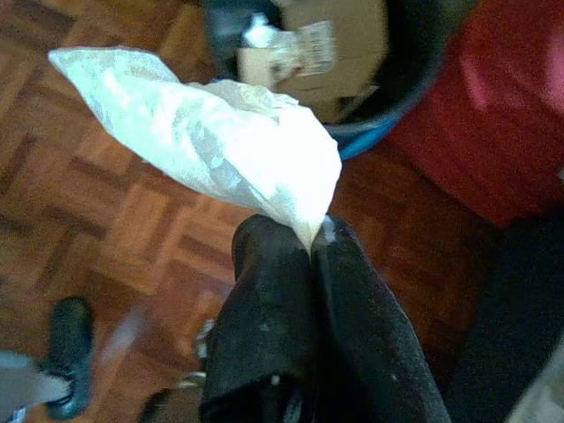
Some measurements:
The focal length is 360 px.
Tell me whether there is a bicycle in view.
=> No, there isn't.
Let me know whether the crumpled white plastic wrapper near (206, 141) is farther from the camera than 4.1 centimeters.
=> Yes
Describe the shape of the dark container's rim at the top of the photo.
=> The rim is curved and looks rounded.
What depth would a depth sensor at the camera report for the spot at pixel (387, 297)?
=> 6.3 centimeters
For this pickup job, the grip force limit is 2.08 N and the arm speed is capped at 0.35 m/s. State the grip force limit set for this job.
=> The grip force limit is 2.08 N.
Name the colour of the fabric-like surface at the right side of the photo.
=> It is red.
